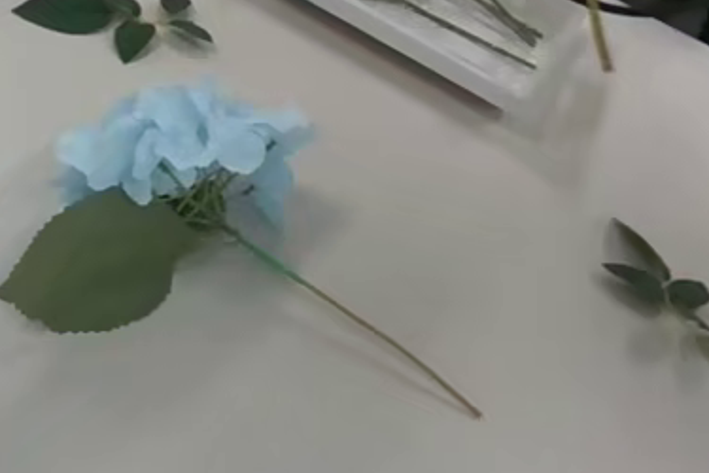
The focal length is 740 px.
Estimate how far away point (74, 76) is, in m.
0.561
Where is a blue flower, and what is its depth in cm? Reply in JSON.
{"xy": [146, 146], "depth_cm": 38.8}
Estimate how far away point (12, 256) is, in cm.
42.6
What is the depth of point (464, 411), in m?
0.450
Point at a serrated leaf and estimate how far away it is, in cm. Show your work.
Location: (106, 260)
Opposite edges: (53, 329), (147, 206)
Size in the image = sqrt((147 - 53)^2 + (329 - 206)^2) = 155 px
Physical size ≈ 8.3 cm
Depth = focal length * physical size / size in the image = 740 * 8.3 / 155 = 39.6 cm
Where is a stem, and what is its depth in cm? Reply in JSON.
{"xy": [263, 256], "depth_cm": 47.9}
